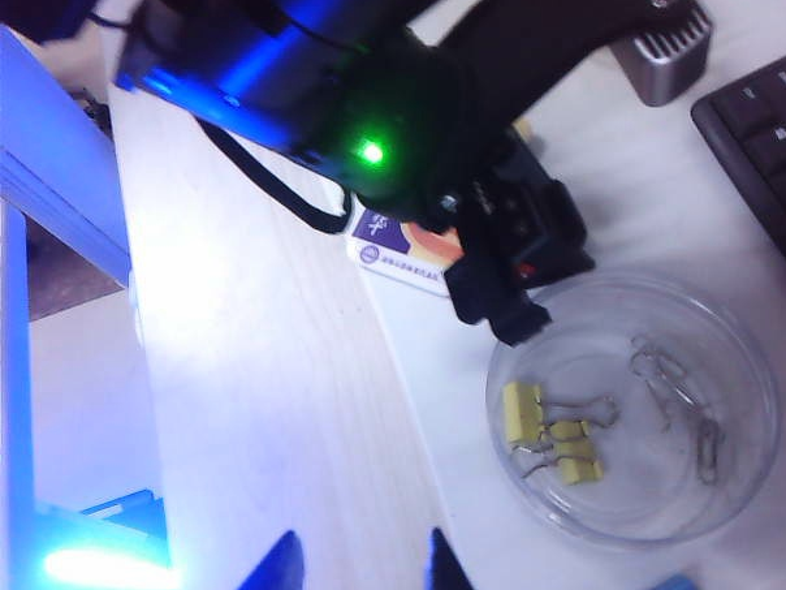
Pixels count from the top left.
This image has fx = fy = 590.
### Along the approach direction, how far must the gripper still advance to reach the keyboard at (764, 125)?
0.235 meters.

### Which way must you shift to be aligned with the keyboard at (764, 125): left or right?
Right.

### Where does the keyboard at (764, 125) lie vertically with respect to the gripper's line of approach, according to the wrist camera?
Up by 0.005 meters.

